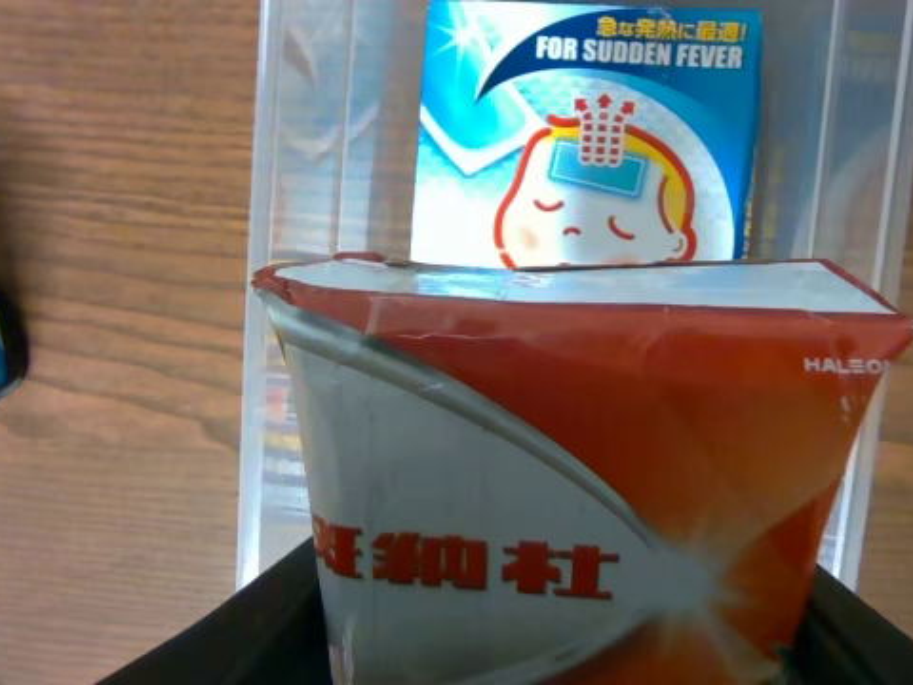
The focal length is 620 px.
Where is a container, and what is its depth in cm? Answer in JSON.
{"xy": [347, 141], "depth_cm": 22.3}
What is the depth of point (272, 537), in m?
0.240
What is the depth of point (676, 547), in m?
0.063
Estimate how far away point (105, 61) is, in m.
0.226
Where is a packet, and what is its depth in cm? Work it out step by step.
Pixel: (579, 425)
Edge pixels: (307, 469), (843, 469)
Size in pixels = 843 - 307 = 536 px
True size ≈ 5.6 cm
Depth = focal length · true size / size in pixels = 620 · 5.6 / 536 = 6.5 cm
